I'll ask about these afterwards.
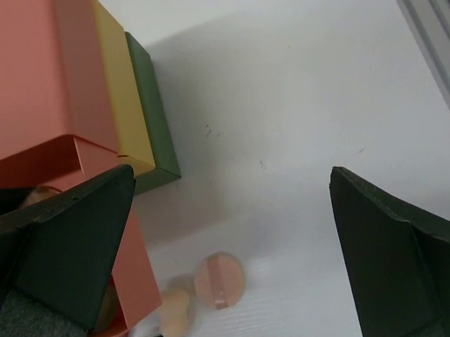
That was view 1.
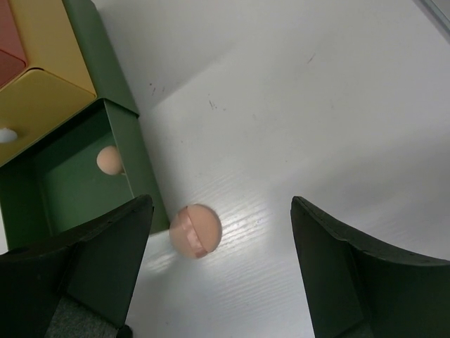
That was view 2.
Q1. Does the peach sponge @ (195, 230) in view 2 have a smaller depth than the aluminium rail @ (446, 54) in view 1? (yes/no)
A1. Yes.

